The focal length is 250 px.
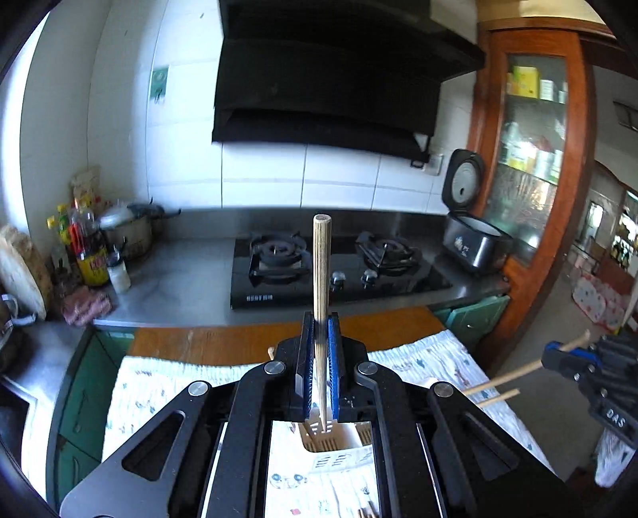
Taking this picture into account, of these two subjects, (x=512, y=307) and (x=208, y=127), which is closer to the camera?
(x=208, y=127)

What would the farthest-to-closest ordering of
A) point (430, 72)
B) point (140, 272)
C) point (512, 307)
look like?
point (512, 307) > point (430, 72) > point (140, 272)

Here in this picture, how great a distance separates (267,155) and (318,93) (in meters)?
0.30

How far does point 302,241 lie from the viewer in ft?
2.80

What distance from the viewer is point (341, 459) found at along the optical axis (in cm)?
22.7

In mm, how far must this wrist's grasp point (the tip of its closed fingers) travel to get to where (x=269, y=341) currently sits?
421

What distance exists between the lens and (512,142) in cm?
82.7

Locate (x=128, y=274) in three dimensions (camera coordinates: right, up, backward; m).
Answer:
(-0.649, -0.056, -0.639)

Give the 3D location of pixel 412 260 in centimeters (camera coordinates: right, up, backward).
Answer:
(34.7, -1.2, -89.9)

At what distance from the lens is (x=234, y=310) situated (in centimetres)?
59.6

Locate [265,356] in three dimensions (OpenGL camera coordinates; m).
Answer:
(-0.116, -0.202, -0.468)

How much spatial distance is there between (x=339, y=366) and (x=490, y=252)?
1.00 metres

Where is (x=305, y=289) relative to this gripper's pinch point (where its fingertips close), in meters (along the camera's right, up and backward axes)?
(-0.048, -0.058, -0.585)

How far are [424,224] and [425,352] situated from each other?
33.34 inches

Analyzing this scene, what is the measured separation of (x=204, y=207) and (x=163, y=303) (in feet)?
1.56

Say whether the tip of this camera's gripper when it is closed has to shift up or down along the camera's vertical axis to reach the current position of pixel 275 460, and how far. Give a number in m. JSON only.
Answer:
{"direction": "down", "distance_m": 0.276}

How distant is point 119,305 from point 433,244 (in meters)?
1.29

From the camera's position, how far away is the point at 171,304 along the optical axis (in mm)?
568

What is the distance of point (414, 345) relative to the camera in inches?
20.61

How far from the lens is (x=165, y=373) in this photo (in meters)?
0.37

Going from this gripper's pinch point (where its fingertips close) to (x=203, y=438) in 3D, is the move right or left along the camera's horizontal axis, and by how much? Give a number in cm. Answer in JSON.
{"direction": "left", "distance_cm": 3.3}

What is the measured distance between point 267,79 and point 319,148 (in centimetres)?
35.2

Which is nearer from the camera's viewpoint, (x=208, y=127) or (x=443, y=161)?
(x=208, y=127)

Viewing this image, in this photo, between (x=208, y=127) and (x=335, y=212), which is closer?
(x=208, y=127)

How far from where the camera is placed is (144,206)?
2.202 ft

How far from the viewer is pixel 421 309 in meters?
0.66

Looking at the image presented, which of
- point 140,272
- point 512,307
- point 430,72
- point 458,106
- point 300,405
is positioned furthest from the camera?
point 458,106
